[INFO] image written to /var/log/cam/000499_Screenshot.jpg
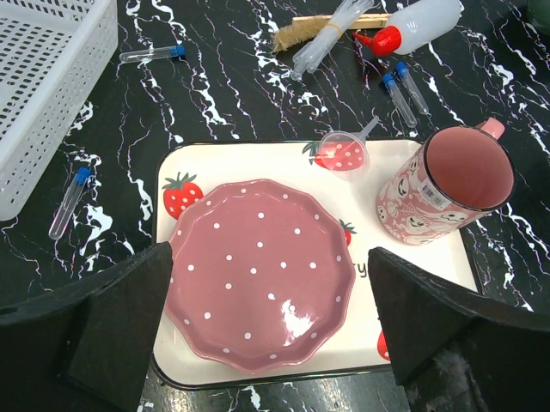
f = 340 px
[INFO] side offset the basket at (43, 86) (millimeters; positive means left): 214
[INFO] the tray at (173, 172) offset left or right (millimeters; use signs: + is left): 119
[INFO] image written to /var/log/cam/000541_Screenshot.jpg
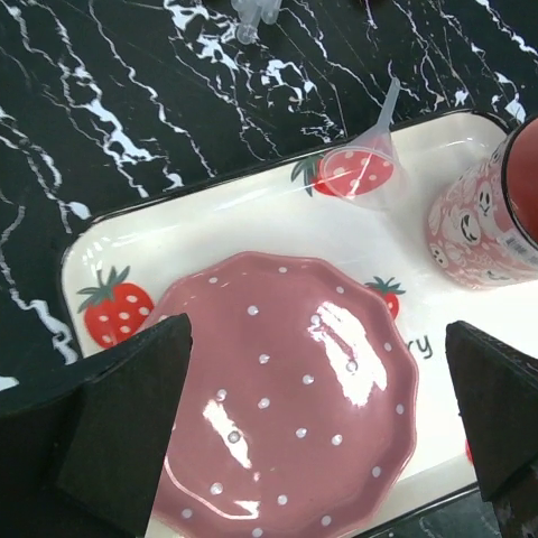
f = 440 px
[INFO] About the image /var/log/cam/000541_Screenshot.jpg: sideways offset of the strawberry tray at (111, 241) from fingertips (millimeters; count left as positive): 147
